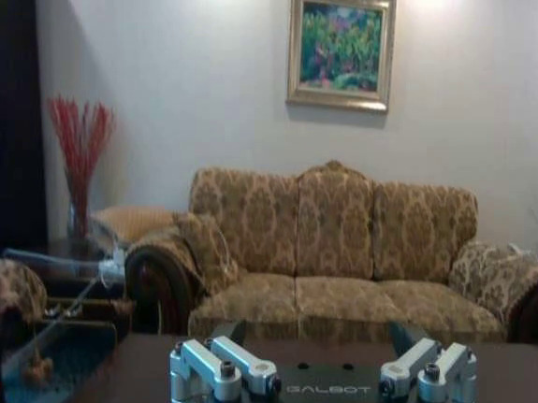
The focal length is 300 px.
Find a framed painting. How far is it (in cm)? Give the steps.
Location: (340, 53)
Edges: (288, 50), (391, 57)
Span in pixels = sqrt((391 - 288)^2 + (57 - 50)^2) = 103 px
Physical span: about 76.8 cm
Distance from the camera = focal length * physical span / span in pixels = 300 * 76.8 / 103 = 223.7 cm
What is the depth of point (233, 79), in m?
2.256
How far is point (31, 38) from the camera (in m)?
2.084
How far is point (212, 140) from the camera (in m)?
2.283
